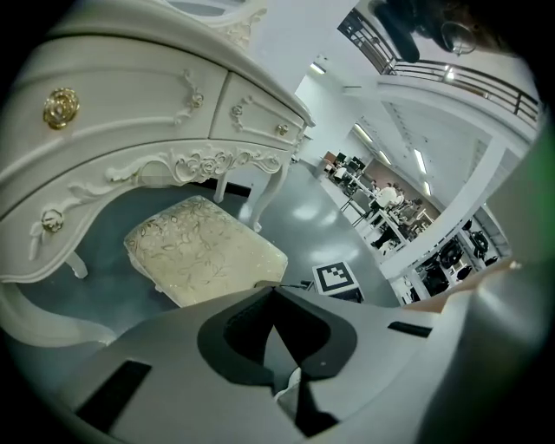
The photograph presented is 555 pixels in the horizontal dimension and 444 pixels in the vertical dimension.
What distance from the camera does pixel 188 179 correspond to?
0.208 metres

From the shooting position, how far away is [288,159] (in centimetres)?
57.9

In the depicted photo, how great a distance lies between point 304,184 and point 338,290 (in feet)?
7.961

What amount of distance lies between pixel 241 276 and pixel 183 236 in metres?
0.161

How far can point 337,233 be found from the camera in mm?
1568

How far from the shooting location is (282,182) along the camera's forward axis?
666 mm

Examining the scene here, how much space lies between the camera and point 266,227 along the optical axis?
105.0 cm

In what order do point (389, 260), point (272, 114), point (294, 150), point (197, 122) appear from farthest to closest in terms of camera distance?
point (389, 260), point (294, 150), point (272, 114), point (197, 122)

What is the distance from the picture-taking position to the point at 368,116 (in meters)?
3.167

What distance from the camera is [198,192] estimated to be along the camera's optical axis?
3.152 feet

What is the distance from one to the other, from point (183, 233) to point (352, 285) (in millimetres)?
352

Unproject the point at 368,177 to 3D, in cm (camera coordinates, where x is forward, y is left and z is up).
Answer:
(478.0, -400.0, 192.8)

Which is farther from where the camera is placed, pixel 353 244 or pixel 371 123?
pixel 371 123

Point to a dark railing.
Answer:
(485, 83)

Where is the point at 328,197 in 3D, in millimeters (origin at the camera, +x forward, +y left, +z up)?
(2535, -1082, 506)

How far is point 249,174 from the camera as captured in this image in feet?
3.835

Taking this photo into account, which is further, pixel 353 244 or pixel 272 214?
pixel 353 244

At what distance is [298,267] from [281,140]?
802 millimetres
